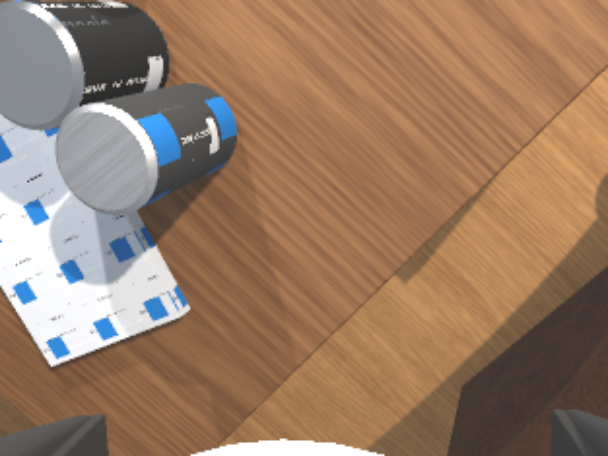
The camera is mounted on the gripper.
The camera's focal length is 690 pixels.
the spot at (123, 437) to the can seen at (144, 146) straight line	13.6 inches
camera depth of the can seen at (144, 146)	16.1 inches
the book seen at (49, 237) distance to camera	23.0 inches
foreground pick, the spot at (389, 416) vs the spot at (535, 204)	the spot at (535, 204)
farther one between the spot at (399, 435) and the spot at (59, 290)	the spot at (399, 435)
measured depth of the spot at (18, 111)	17.4 inches
measured depth of the spot at (418, 57)	18.2 inches
